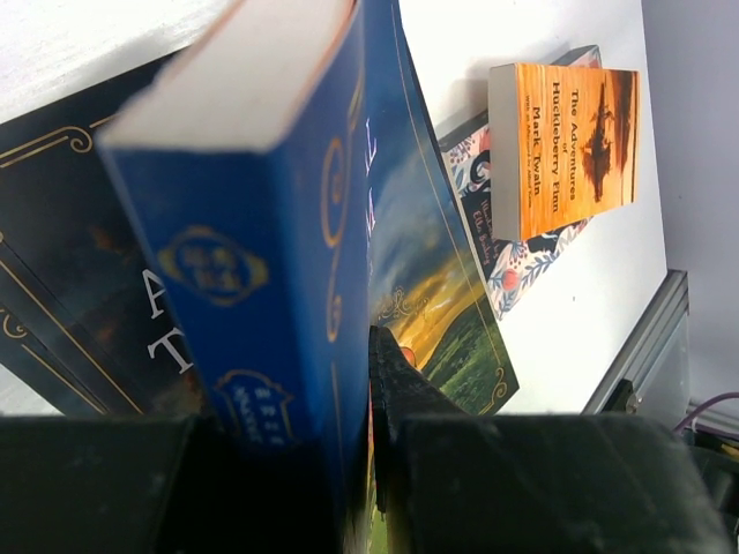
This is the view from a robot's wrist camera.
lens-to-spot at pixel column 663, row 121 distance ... 519 millimeters
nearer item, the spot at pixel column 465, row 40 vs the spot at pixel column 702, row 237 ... the spot at pixel column 465, row 40
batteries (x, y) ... batteries not visible
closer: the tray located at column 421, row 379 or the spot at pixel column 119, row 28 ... not in the image
